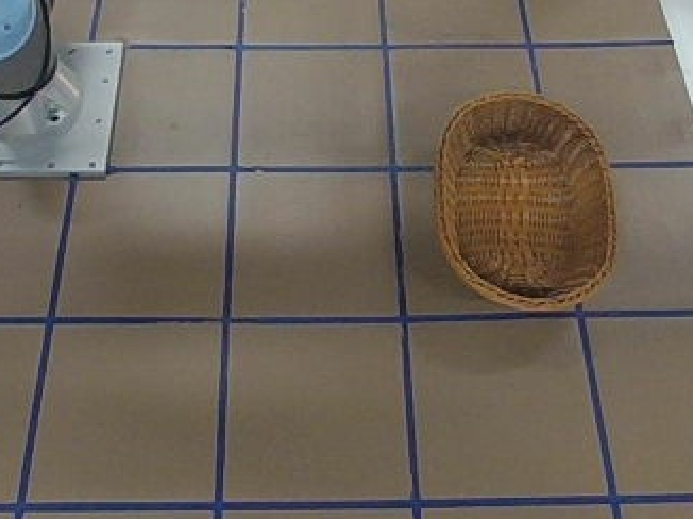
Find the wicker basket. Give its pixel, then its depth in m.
(526, 194), 1.136 m
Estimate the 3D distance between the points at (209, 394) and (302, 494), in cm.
17.3
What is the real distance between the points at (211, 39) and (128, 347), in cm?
54.2
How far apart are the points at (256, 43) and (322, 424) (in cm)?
63.8
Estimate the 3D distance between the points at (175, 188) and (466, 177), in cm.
43.1
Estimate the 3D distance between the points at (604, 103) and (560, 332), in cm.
40.1
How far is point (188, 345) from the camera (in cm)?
104.8
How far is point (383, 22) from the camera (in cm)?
132.9
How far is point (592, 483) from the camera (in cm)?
95.5
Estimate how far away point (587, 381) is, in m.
1.018
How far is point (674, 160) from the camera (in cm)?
118.3
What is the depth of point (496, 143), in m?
1.184
